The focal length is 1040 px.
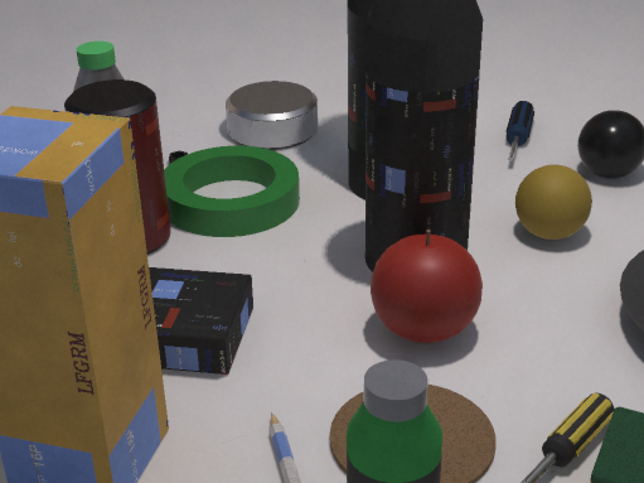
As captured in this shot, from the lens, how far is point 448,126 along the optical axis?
2.256ft

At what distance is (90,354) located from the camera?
507mm

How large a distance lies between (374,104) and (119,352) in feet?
0.851

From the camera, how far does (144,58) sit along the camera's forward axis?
3.756 feet

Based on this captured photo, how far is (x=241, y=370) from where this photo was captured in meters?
0.670

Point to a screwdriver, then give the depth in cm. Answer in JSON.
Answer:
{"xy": [519, 125], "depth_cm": 93.2}

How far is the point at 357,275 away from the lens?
0.764 m

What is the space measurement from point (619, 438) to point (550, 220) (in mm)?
251

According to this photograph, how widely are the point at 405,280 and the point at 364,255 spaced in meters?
0.134

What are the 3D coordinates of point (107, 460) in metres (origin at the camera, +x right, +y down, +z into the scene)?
(-0.113, 0.115, 0.543)

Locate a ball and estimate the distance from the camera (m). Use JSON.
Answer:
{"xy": [553, 202], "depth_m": 0.766}

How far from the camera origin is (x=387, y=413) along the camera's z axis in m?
0.481

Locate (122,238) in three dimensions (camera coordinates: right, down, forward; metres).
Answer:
(-0.101, -0.001, 0.525)

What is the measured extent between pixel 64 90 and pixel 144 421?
0.579 metres

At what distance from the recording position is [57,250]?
0.478 m

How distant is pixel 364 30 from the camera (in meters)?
0.786

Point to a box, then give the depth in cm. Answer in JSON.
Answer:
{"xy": [199, 318], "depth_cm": 67.1}
